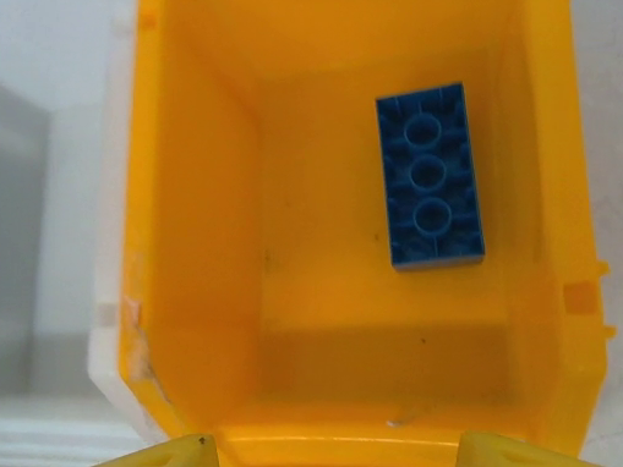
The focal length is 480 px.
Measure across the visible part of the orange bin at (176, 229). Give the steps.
True size ~ 11.9 cm
Edges: (124, 235), (594, 235)
Size in pixels = 594 - 124 = 470 px
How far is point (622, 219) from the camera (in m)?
0.176
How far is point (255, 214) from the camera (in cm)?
20.0
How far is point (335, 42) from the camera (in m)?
0.194
